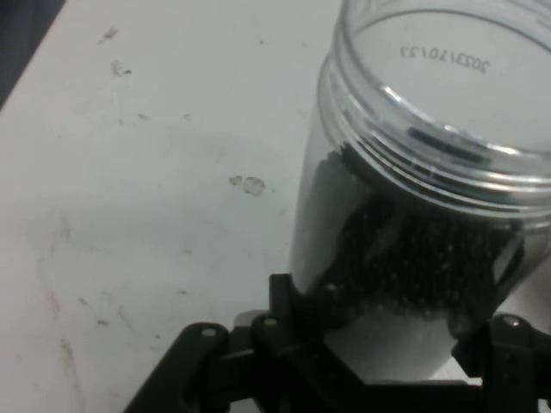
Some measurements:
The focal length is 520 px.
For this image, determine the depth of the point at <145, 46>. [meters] Maybe 0.35 meters.
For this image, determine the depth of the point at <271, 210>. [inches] Approximately 11 inches.
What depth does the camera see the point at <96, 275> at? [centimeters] Roughly 25 centimeters.
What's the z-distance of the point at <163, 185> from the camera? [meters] 0.29 meters, roughly.
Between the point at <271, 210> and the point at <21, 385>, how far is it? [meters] Around 0.14 meters, point to point.
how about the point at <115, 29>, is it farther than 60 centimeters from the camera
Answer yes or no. no
